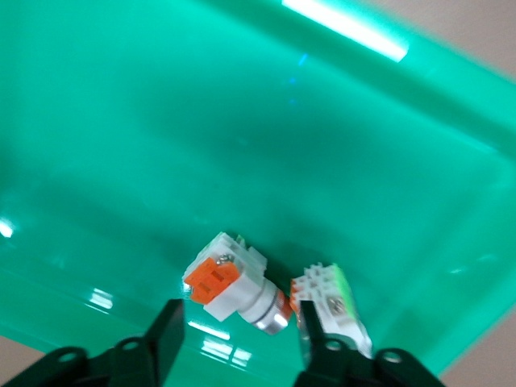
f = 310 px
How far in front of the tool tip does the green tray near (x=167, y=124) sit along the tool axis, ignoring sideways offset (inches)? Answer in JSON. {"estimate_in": 0.7}
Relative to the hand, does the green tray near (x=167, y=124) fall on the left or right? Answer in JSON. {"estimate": "left"}
